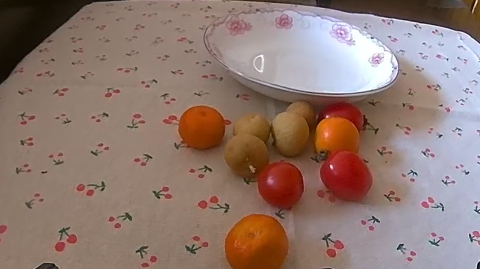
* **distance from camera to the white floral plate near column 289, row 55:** 14.8 in
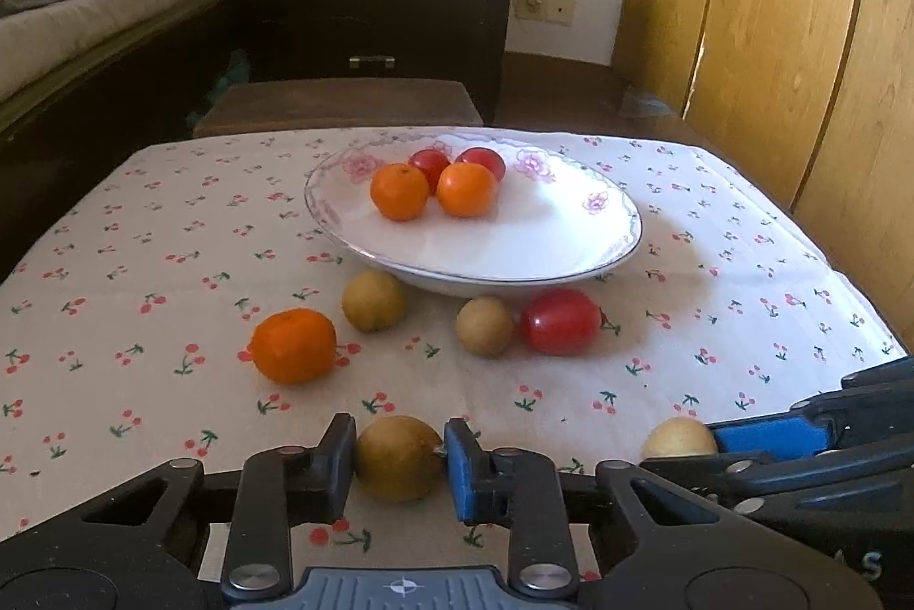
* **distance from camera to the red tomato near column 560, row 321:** 7.9 in
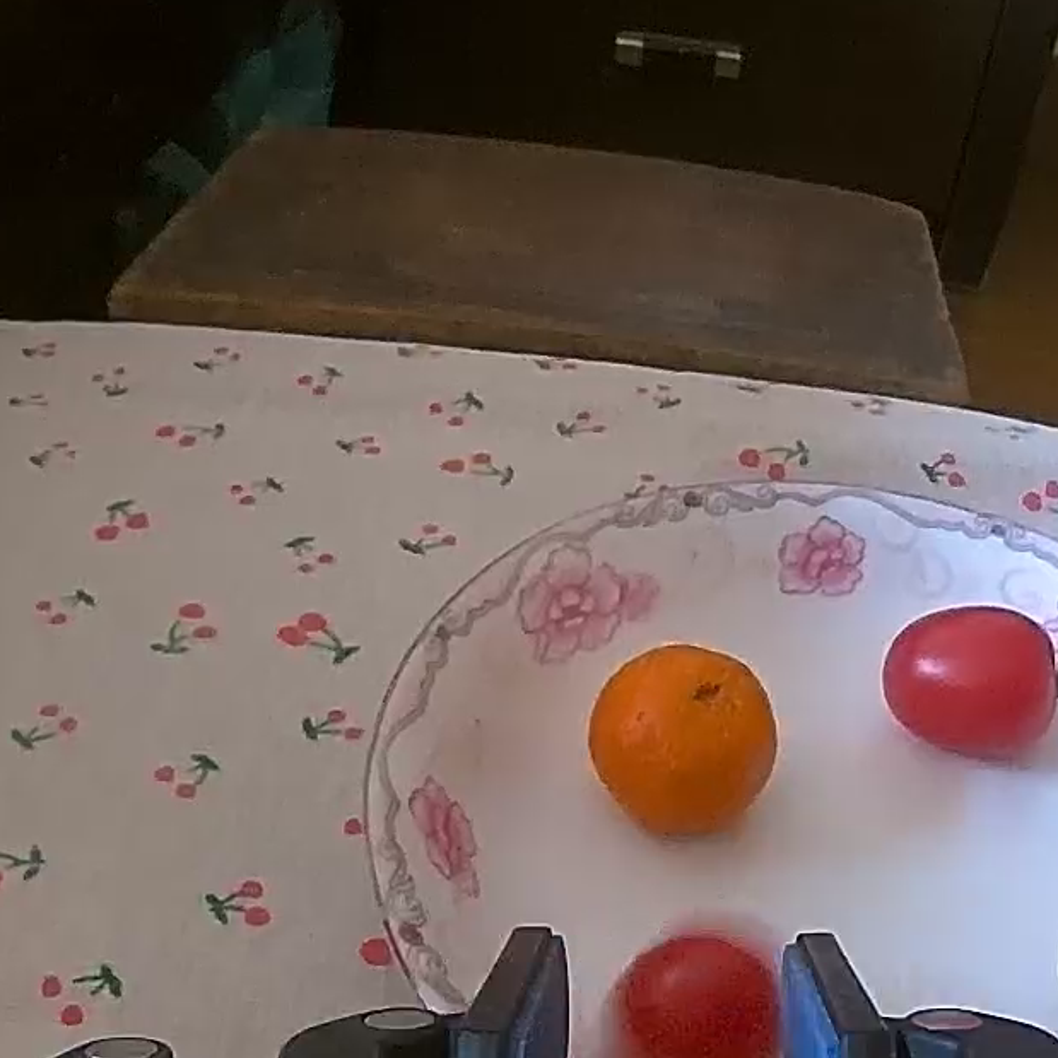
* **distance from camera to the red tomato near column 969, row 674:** 9.9 in
